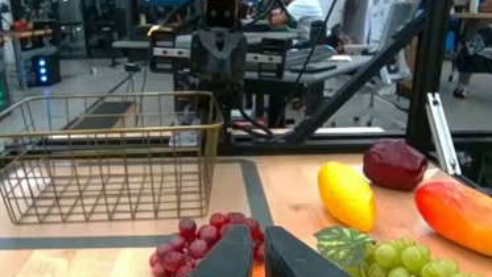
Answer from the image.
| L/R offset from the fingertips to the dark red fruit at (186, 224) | left by 38 mm |
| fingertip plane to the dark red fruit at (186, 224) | 278 mm |
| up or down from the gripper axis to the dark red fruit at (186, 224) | down |
